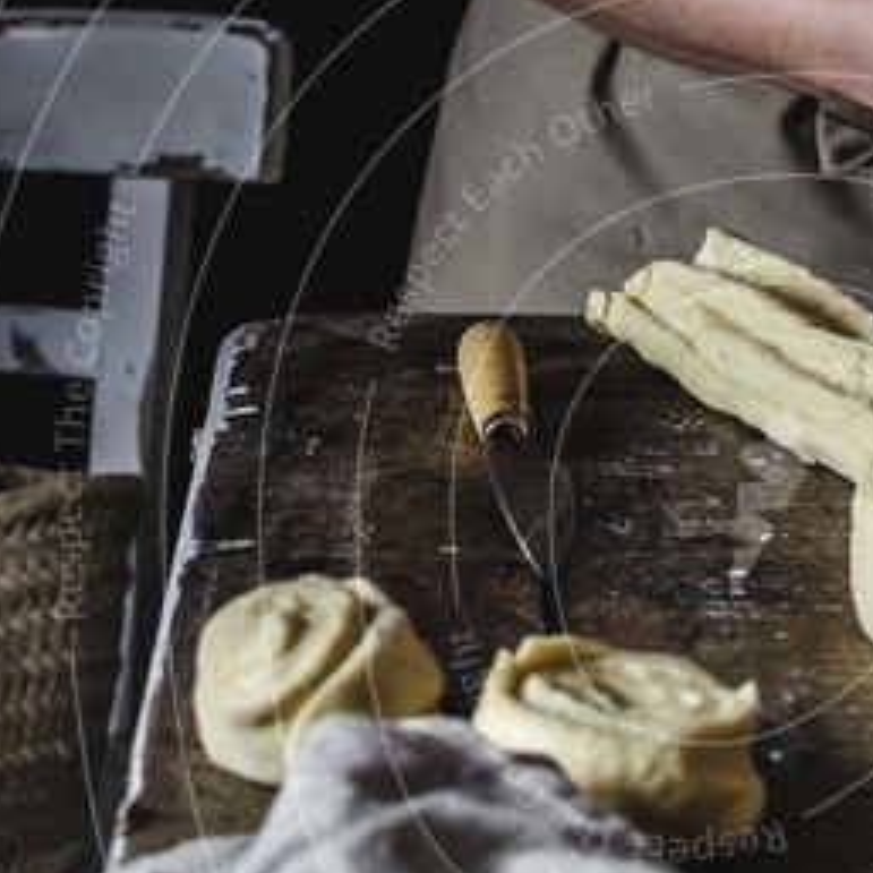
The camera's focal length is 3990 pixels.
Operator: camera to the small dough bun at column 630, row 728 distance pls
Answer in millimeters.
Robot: 1374 millimeters
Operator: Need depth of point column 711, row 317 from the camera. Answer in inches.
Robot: 66.5 inches
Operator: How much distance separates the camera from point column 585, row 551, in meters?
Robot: 1.575 meters
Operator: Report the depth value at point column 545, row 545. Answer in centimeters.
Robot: 156.5 centimeters
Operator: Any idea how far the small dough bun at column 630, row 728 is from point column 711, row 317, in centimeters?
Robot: 35.5 centimeters
